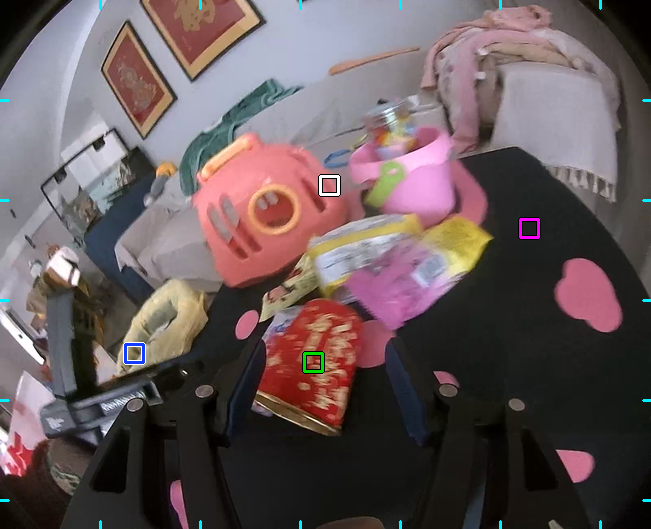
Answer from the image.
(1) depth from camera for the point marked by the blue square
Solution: 38.6 cm
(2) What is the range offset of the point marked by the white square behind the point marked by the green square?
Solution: 15.7 cm
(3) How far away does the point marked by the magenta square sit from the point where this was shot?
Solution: 17.9 cm
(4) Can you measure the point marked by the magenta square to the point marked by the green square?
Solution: 23.1 cm
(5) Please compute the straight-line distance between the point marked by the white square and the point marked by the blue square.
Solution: 48.6 cm
